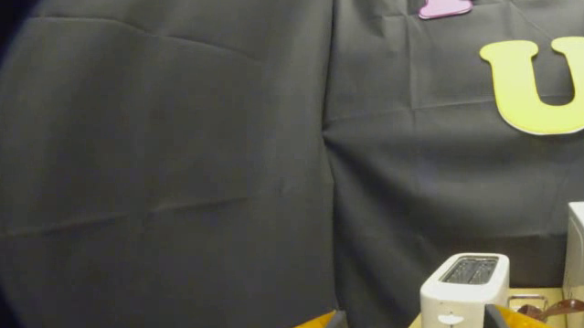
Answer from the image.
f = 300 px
shallower of the white toaster at (462,307) and the point at (351,258): the white toaster at (462,307)
the point at (379,175) vs the point at (234,267) closest: the point at (234,267)
depth gap the point at (493,63) vs the point at (485,281): 27.5 cm
depth reading for the point at (231,36): 69.5 cm
